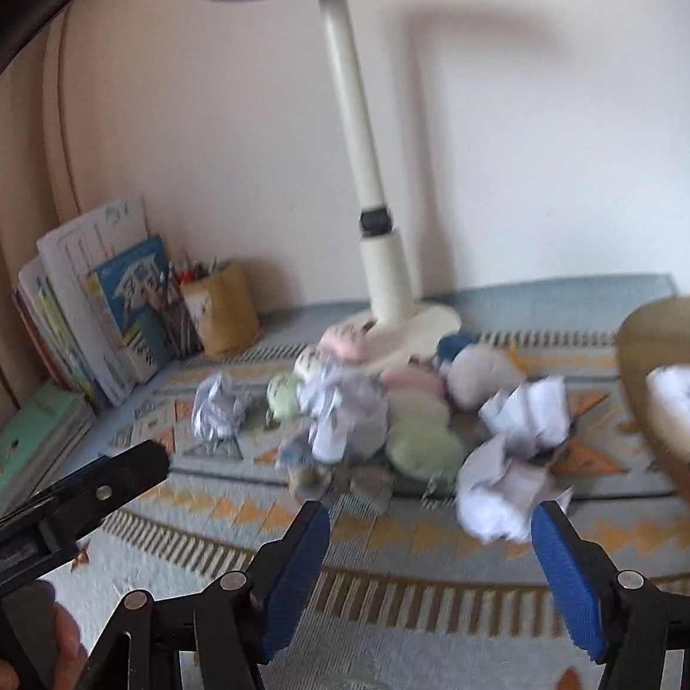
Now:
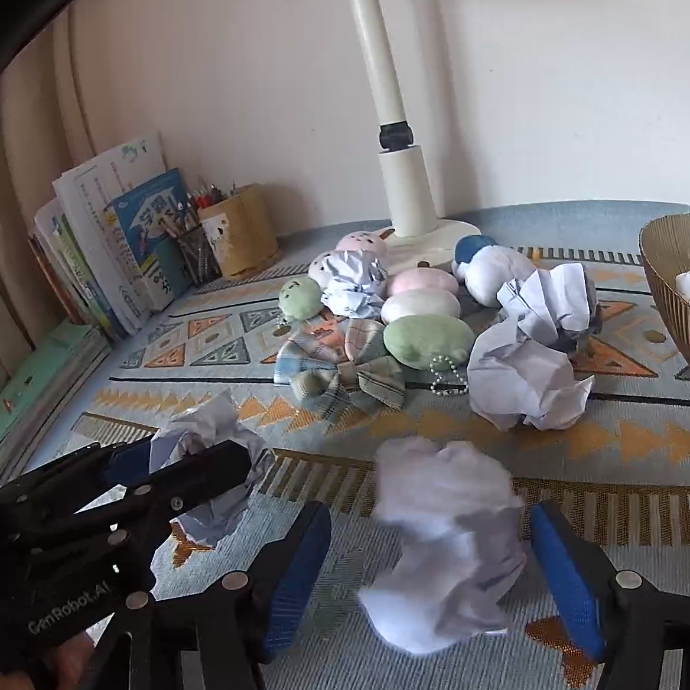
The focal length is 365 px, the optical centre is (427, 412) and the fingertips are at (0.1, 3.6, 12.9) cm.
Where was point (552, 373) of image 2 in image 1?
[534, 494]
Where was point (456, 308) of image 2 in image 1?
[443, 415]
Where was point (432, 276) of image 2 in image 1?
[417, 382]
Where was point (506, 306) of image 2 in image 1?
[489, 421]
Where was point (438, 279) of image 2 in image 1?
[423, 386]
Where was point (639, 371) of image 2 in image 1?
[613, 468]
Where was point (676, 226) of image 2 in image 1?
[650, 316]
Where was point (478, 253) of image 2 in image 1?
[459, 354]
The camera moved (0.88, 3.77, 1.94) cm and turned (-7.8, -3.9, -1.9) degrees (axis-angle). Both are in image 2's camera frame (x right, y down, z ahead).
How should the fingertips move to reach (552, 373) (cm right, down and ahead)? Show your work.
In image 1: (534, 494)
Lens distortion: too large to triangulate
Depth by eye ≈ 15.7 cm
Right of the camera ≈ 5.6 cm
Down from the camera ≈ -1.8 cm
From the fingertips = (right, down, depth) - fingertips = (5.6, -1.8, 15.7) - (0.1, 3.6, 12.9) = (5.5, -5.4, 2.8) cm
Between the fingers? no
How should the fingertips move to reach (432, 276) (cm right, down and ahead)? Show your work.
In image 1: (417, 382)
Lens distortion: too large to triangulate
Depth by eye ≈ 26.0 cm
Right of the camera ≈ 0.3 cm
Down from the camera ≈ -10.2 cm
From the fingertips = (right, down, depth) - fingertips = (0.3, -10.2, 26.0) - (0.1, 3.6, 12.9) = (0.2, -13.8, 13.1) cm
Between the fingers? no
